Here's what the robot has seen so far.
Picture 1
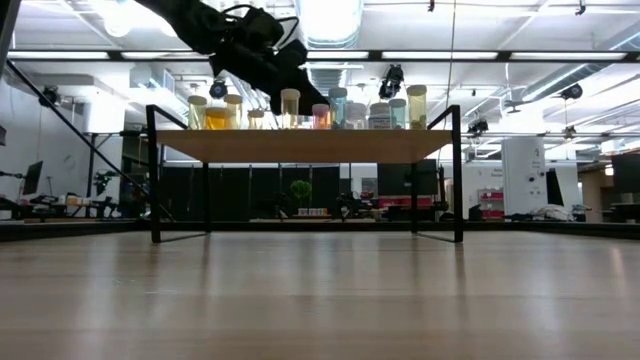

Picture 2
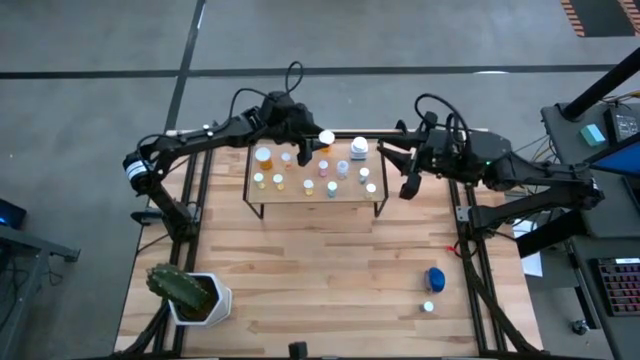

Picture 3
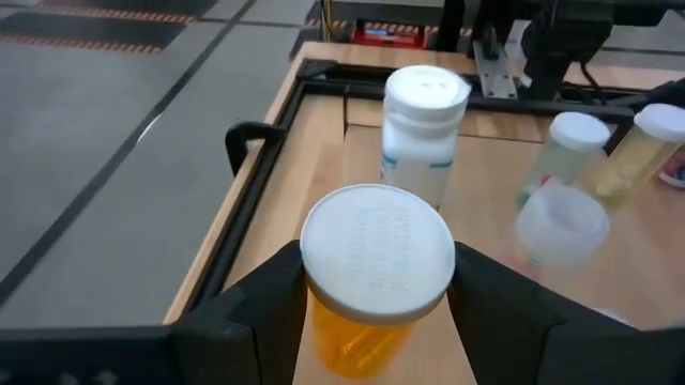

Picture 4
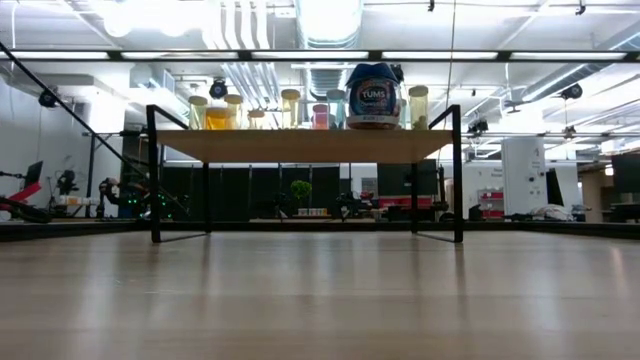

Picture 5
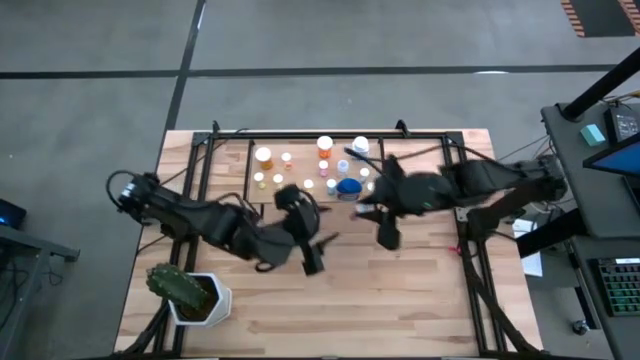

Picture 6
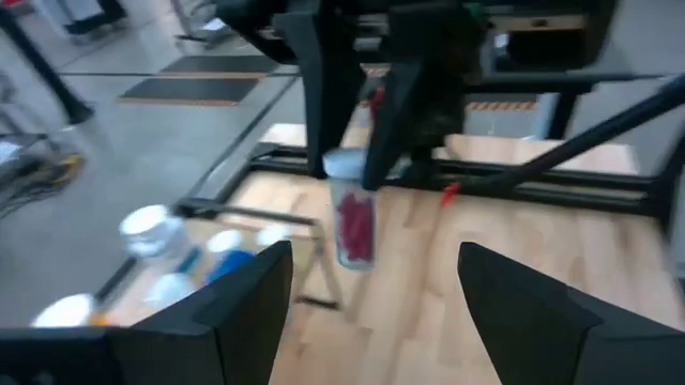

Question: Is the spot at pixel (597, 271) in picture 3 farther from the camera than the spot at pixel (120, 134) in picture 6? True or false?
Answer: false

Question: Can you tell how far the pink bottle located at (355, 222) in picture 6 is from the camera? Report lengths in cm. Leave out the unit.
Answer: 16.4

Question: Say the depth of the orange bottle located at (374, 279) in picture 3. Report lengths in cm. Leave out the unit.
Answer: 9.1

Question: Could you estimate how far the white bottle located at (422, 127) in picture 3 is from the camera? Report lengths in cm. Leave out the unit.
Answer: 16.0

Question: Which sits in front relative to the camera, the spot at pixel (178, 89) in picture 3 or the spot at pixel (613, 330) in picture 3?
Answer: spot at pixel (613, 330) in picture 3

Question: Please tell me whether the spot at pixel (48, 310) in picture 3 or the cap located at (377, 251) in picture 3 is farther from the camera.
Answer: spot at pixel (48, 310) in picture 3

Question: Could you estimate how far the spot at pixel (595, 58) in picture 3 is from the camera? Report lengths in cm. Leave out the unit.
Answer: 218.8

